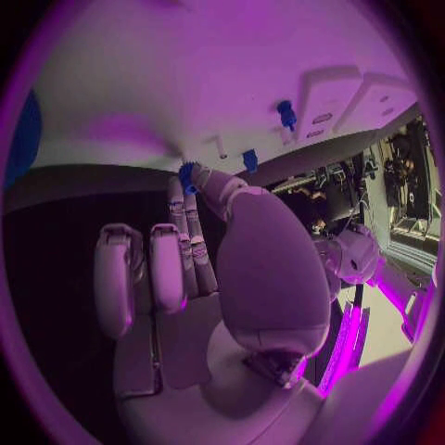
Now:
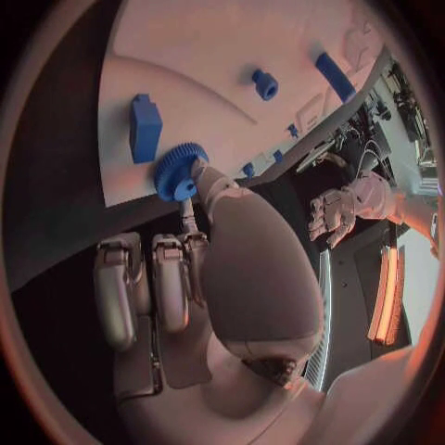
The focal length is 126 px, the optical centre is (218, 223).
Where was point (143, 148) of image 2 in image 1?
moved
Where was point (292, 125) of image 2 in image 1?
[288, 104]
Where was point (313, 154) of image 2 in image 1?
[291, 182]
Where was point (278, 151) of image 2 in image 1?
[252, 152]
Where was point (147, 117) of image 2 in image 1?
moved
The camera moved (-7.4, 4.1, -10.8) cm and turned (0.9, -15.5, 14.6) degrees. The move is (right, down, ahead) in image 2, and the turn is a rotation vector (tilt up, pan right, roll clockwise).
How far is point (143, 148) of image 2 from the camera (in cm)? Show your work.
Same point in image 1: it moved, so can't triangulate
Depth by eye ≈ 5.3 cm
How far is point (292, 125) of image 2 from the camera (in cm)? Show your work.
Same point in image 1: (288, 104)
Lens distortion: too large to triangulate
Depth by eye ≈ 17.5 cm
